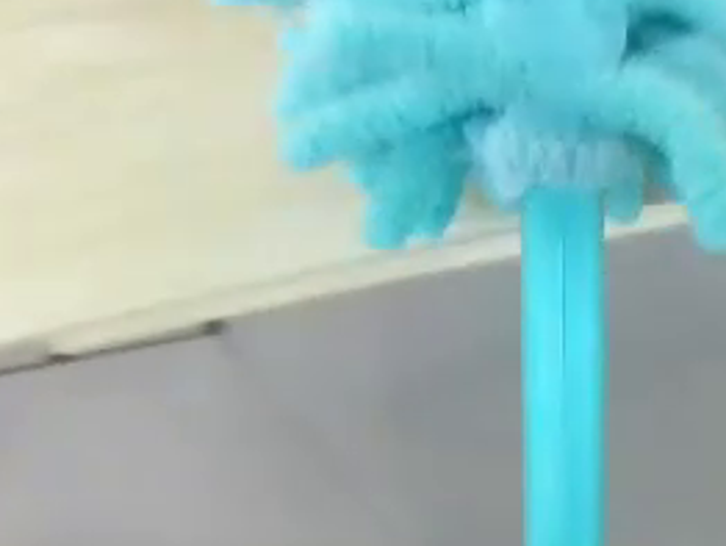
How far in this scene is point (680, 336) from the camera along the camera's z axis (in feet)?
1.60

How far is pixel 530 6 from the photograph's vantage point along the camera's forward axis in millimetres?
121

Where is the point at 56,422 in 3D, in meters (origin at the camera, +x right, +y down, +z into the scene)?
(-0.200, 0.092, 0.631)

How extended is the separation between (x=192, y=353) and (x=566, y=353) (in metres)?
0.49

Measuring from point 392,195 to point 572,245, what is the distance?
0.03 metres

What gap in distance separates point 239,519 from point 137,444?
0.08 metres

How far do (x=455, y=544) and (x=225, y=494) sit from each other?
143mm

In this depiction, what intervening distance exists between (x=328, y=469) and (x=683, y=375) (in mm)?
204

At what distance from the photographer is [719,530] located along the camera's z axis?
0.48 meters

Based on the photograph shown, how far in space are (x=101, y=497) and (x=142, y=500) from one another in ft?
0.11

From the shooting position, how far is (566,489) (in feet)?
0.39

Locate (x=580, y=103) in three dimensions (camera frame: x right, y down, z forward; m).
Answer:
(0.026, -0.021, 0.122)

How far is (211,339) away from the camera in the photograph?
22.99 inches

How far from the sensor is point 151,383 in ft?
1.98

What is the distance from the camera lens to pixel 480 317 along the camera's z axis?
52.3 cm

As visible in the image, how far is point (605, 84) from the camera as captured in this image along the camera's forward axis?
12.1 cm

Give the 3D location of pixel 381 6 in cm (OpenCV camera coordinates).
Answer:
(0.2, -3.5, 12.8)

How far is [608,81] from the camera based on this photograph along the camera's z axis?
4.78 inches
